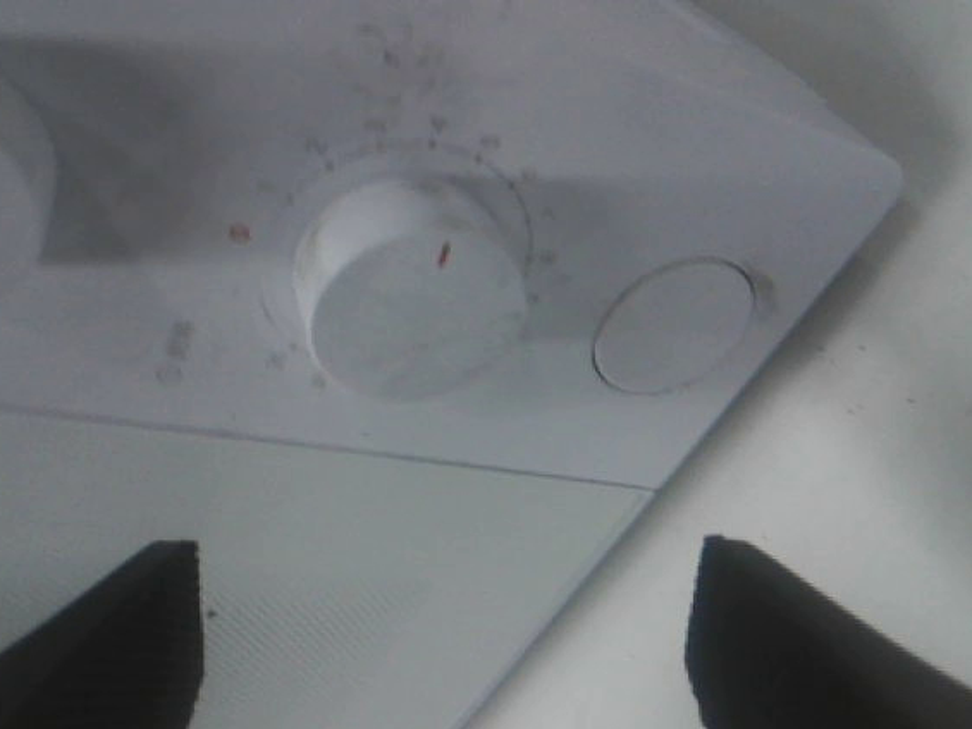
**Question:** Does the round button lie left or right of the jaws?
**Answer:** right

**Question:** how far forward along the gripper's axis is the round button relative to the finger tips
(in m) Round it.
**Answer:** about 0.07 metres

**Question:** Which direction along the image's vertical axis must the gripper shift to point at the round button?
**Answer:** up

